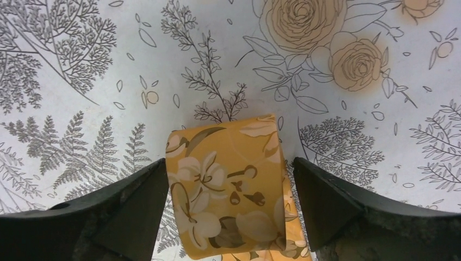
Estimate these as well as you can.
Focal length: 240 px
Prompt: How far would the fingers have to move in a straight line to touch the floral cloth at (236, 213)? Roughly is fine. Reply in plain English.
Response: The floral cloth at (236, 213) is located 49 millimeters from the end effector's fingertips.

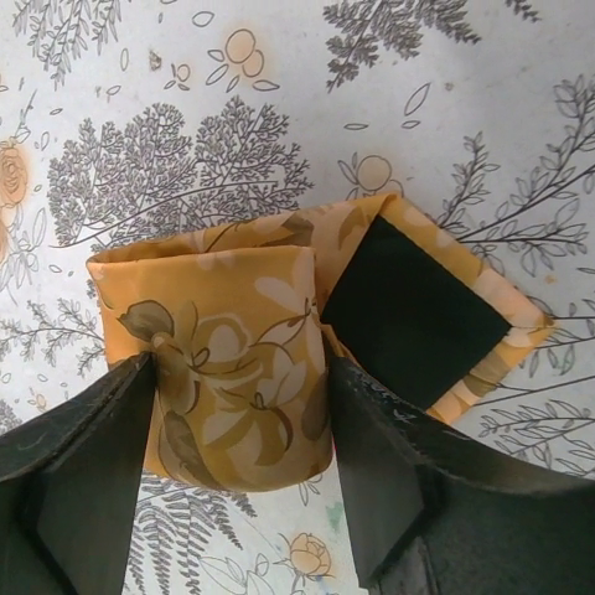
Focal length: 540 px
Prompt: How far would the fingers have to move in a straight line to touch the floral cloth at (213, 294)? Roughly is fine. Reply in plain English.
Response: The floral cloth at (213, 294) is located 36 millimeters from the end effector's fingertips.

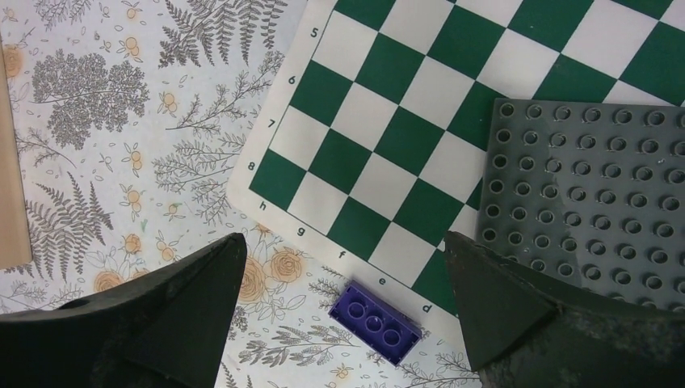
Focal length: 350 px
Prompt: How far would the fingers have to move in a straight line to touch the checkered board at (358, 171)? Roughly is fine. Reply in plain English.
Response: The checkered board is located 116 millimeters from the end effector's fingertips.

